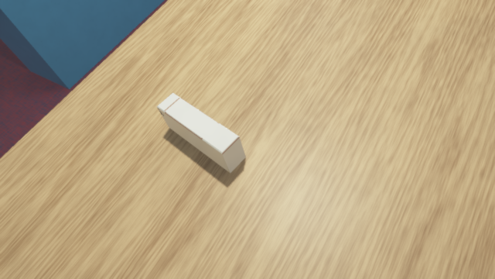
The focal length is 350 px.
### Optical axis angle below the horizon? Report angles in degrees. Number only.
54

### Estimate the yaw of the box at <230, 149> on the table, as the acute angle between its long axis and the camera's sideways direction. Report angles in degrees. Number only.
42

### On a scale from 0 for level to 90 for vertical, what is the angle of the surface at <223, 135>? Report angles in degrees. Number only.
0

